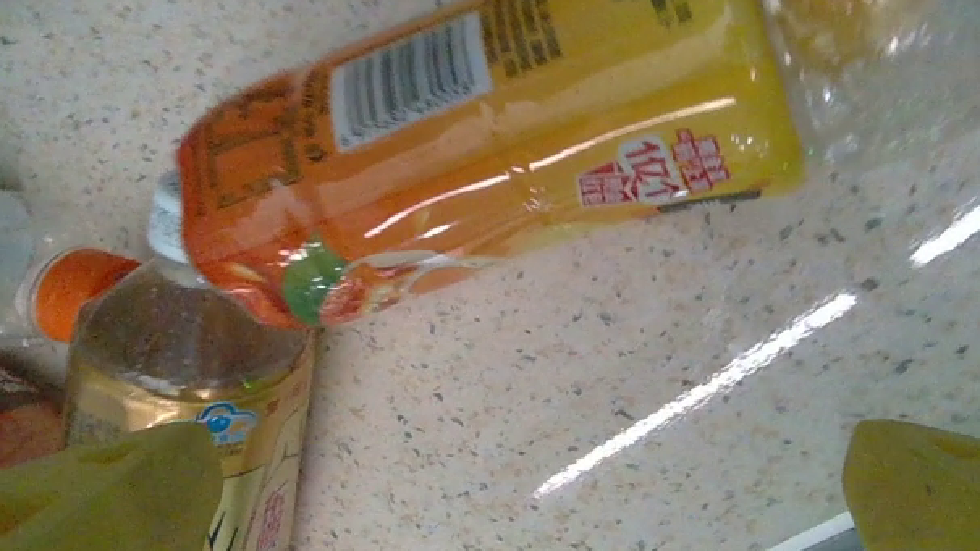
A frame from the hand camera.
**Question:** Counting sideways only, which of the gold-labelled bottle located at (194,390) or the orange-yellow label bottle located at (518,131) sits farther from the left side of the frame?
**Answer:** the orange-yellow label bottle

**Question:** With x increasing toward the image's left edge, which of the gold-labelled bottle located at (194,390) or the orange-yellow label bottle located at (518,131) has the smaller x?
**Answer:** the orange-yellow label bottle

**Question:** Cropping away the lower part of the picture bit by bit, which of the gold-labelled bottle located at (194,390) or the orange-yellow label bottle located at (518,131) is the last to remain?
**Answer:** the orange-yellow label bottle

